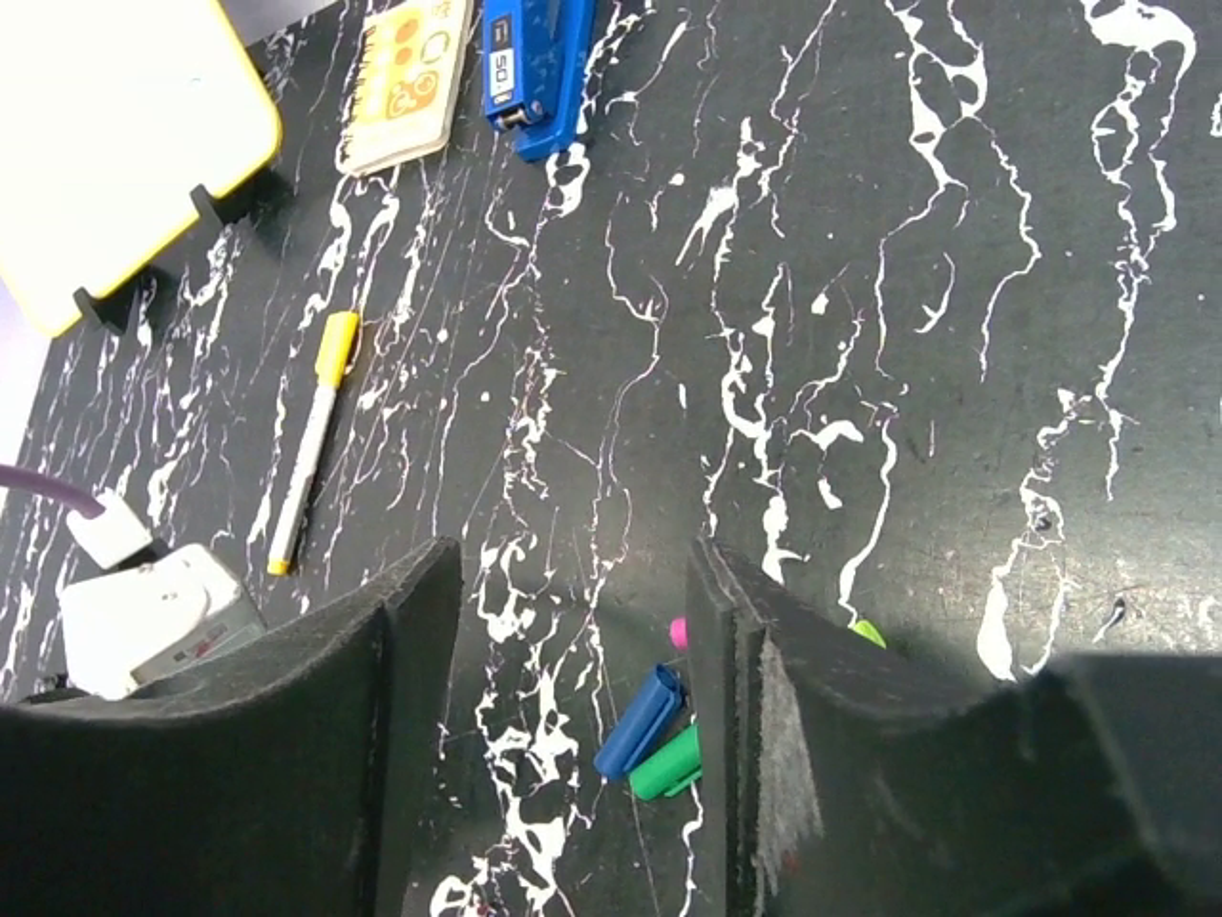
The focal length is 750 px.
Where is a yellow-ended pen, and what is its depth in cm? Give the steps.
Location: (340, 325)
Edges: (271, 574), (345, 313)
Span in pixels = sqrt((345 - 271)^2 + (574 - 313)^2) = 271 px
Real span ≈ 14.2 cm
Distance from the camera = focal length * real span / span in pixels = 750 * 14.2 / 271 = 39.3 cm
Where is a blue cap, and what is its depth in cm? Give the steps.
Location: (655, 705)
Edges: (607, 778), (675, 676)
Span in pixels = sqrt((675 - 607)^2 + (778 - 676)^2) = 123 px
Real span ≈ 4.2 cm
Distance from the camera = focal length * real span / span in pixels = 750 * 4.2 / 123 = 25.6 cm
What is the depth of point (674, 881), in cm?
24.4
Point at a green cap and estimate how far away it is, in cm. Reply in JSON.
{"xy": [663, 774], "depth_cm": 24.4}
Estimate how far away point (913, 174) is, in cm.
25.4
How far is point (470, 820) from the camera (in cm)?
29.4
